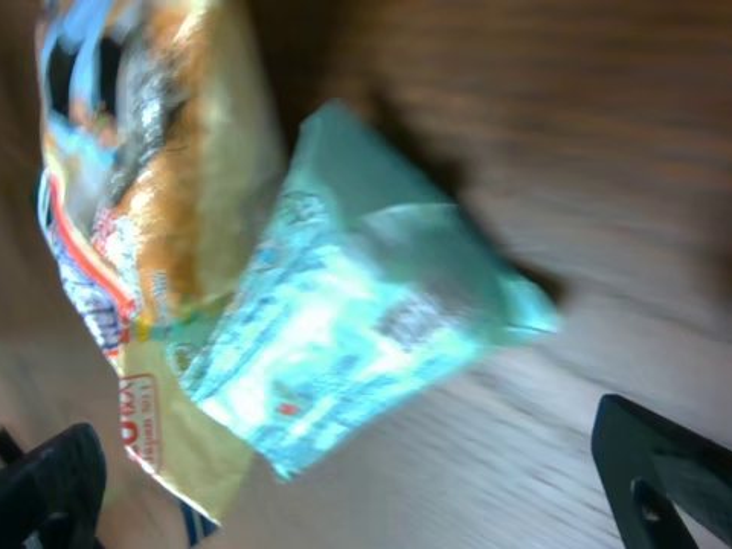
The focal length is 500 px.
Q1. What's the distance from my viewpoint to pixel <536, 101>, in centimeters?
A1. Depth: 12.0cm.

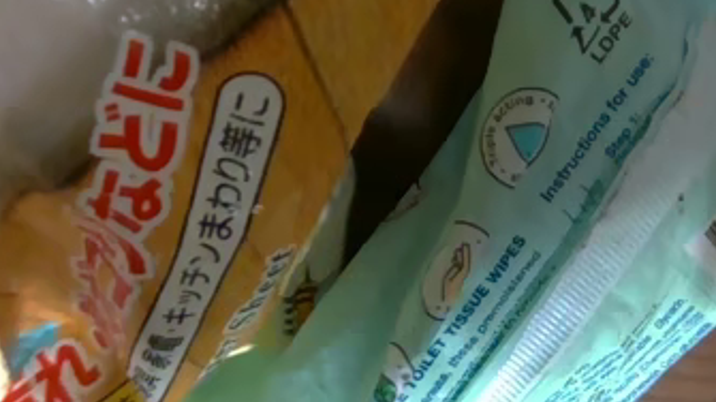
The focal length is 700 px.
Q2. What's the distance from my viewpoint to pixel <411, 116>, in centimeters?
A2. Depth: 12.1cm.

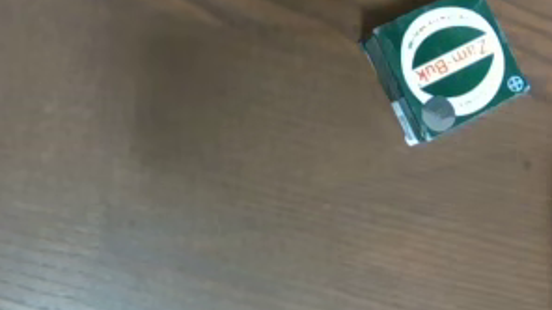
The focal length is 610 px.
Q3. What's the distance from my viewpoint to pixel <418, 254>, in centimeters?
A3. Depth: 32.9cm.

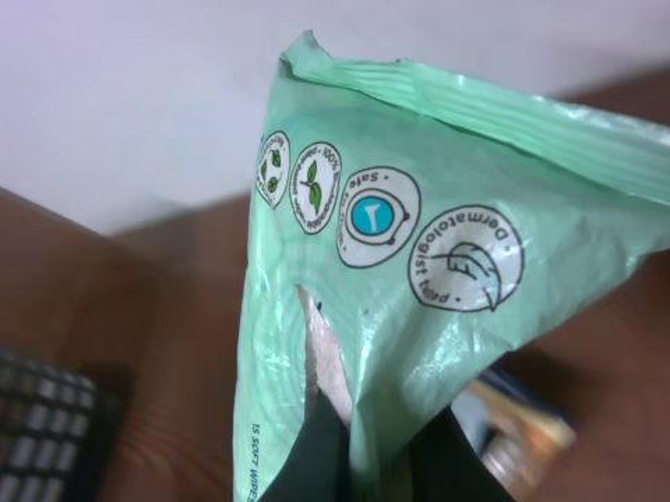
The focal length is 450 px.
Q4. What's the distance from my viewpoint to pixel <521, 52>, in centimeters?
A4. Depth: 34.2cm.

